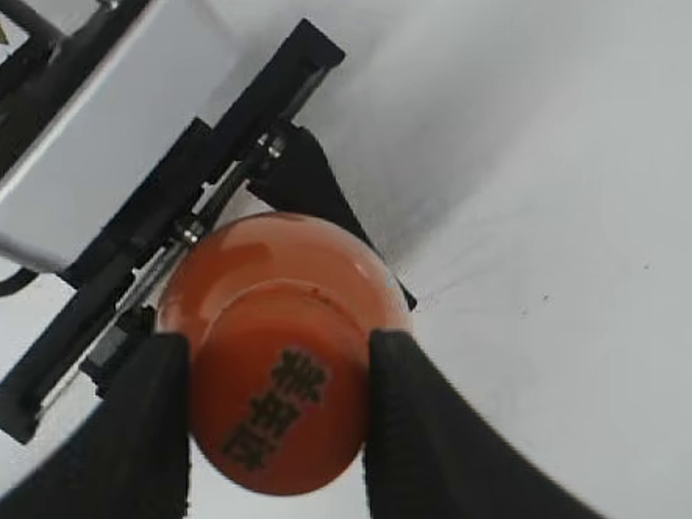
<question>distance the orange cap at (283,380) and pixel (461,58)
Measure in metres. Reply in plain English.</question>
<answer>About 0.277 metres.</answer>
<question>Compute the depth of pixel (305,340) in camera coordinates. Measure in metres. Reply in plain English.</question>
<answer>I'd say 0.112 metres.</answer>
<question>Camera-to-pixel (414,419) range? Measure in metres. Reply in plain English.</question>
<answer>The camera is 0.093 metres from pixel (414,419).</answer>
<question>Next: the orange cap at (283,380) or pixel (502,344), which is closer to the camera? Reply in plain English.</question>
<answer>The orange cap at (283,380), I think.</answer>
